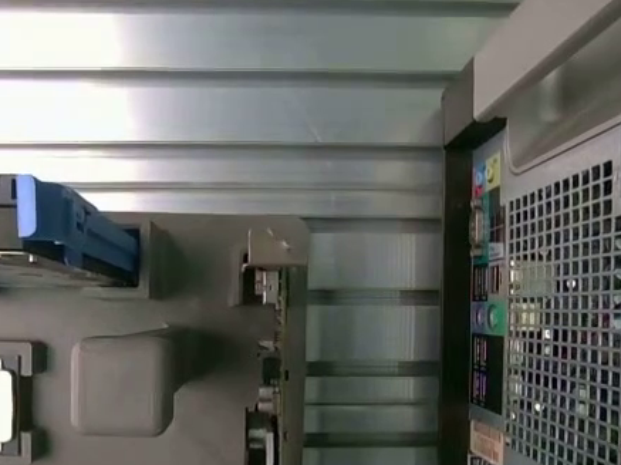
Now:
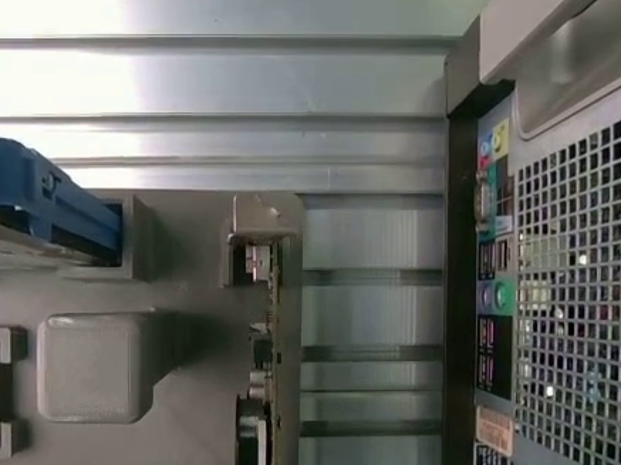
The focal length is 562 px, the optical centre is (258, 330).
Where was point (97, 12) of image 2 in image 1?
[116, 46]
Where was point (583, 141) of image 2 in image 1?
[566, 180]
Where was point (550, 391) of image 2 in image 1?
[537, 408]
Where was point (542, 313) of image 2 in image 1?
[530, 335]
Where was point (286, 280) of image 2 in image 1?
[293, 302]
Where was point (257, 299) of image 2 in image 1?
[265, 317]
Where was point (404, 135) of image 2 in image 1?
[403, 164]
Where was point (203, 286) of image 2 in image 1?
[214, 304]
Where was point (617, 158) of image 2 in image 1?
[595, 198]
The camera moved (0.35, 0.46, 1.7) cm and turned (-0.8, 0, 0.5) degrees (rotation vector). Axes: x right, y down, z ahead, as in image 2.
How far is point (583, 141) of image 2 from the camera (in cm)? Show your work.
Match in image 1: (566, 180)
Lens distortion: small
With the camera's turn undone = (566, 180) rotated by (0.8, 0, -0.5) degrees = (566, 169)
Disparity in y = 169 - 141 = 28 px
Pixels from centre = 169 - 330 = -161 px
Depth = (focal length × move down - pixels from centre × move ahead) / disparity = (562 × 0.46 - (-161) × 1.7) / 28 = (258.52 - (-273.7)) / 28 = 532.22 / 28 = 19.0 cm
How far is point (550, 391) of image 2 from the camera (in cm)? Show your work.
Match in image 1: (537, 408)
Lens distortion: small
With the camera's turn undone = (537, 408) rotated by (0.8, 0, -0.5) degrees = (537, 398)
Disparity in x = 537 - 550 = -13 px
Pixels from centre = 537 - 258 = 279 px
Depth = (focal length × move right - pixels from centre × move ahead) / disparity = (562 × 0.35 - 279 × 1.7) / (-13) = (196.7 - 474.3) / (-13) = -277.6 / (-13) = 21.4 cm
